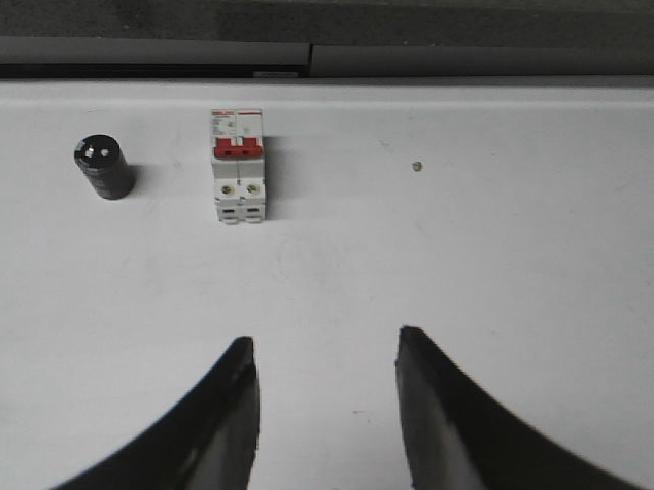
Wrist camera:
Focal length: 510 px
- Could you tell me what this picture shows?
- Two dark gripper fingers reach in over a pale, flat surface that holds a small black cylindrical object and a white electrical device with red levers.
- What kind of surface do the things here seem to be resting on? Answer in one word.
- Table
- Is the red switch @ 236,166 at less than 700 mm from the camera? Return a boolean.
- true
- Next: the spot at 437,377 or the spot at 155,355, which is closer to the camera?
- the spot at 437,377
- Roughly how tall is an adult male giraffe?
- About 5 to 5.5 metres
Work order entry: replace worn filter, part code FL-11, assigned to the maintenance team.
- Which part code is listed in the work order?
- FL-11
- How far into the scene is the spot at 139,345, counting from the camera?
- ~349 mm
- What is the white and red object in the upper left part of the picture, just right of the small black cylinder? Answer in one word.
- Breaker
